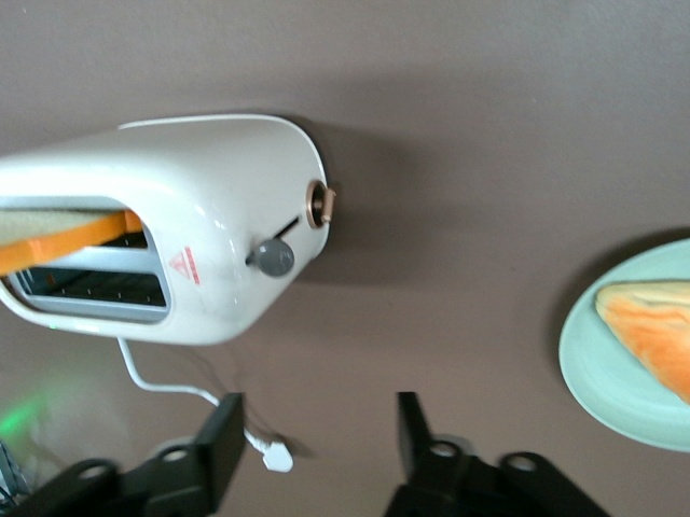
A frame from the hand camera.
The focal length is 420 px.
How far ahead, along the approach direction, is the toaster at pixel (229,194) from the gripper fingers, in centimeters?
approximately 8.9 cm
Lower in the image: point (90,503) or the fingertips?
point (90,503)
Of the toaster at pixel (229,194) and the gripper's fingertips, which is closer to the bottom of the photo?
the gripper's fingertips
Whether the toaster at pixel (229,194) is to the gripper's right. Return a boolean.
false
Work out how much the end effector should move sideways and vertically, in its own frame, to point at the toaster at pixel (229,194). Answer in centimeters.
5.9 cm left, then 7.9 cm up
